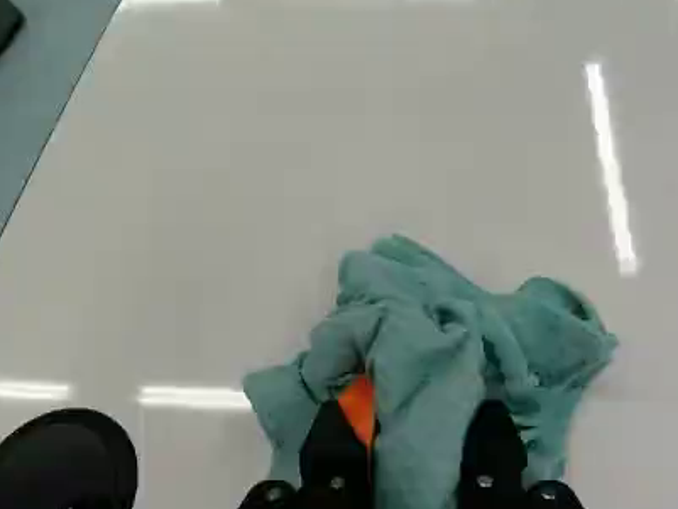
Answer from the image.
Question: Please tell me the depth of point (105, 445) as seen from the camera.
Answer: 8.5 inches

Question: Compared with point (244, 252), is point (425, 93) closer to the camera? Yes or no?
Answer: no

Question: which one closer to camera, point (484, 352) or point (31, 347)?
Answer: point (484, 352)

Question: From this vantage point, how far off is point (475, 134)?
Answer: 11.6 inches

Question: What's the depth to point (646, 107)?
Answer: 11.2 inches

